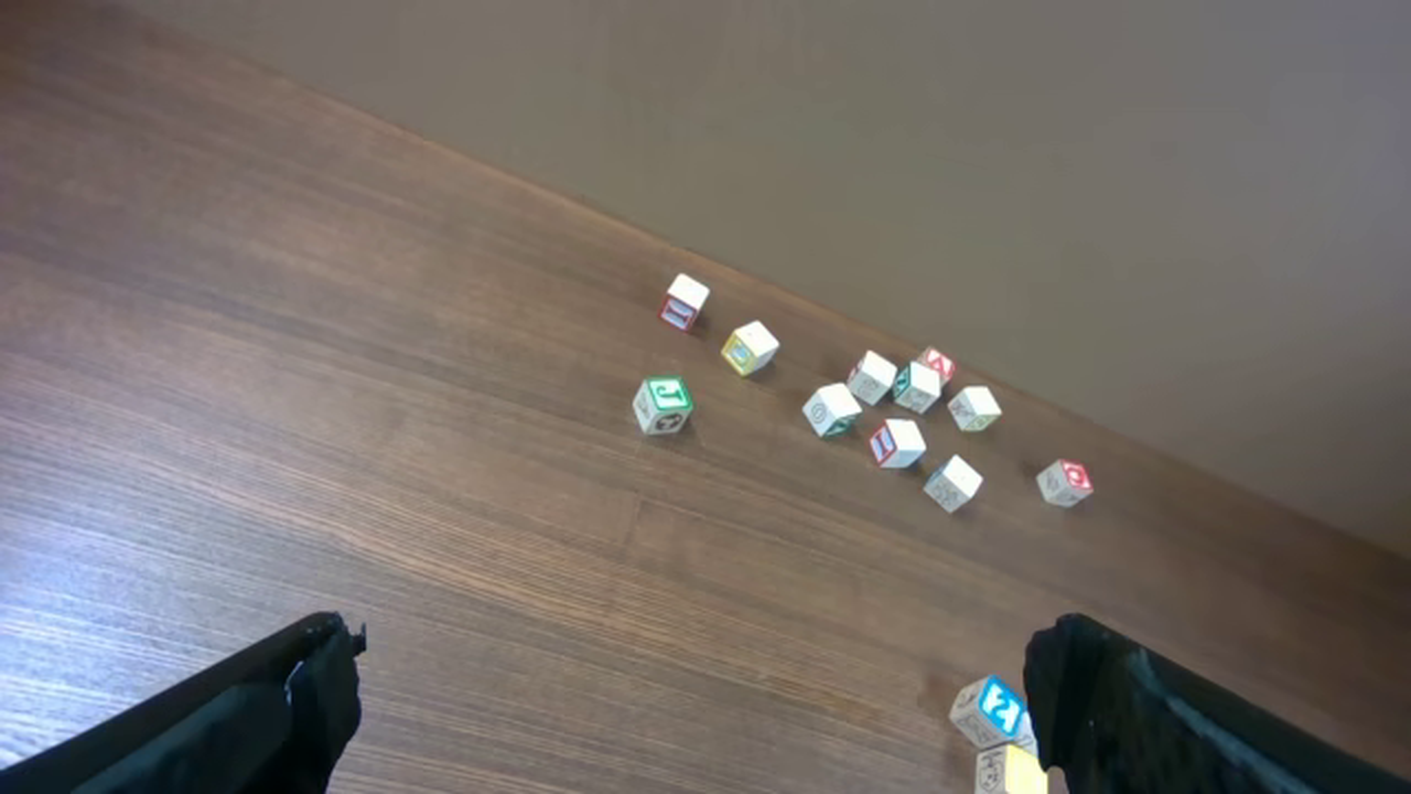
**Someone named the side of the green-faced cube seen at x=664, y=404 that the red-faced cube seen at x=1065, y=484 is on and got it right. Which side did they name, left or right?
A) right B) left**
A) right

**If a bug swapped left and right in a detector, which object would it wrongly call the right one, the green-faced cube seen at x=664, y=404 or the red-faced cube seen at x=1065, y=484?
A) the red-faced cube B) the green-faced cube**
B) the green-faced cube

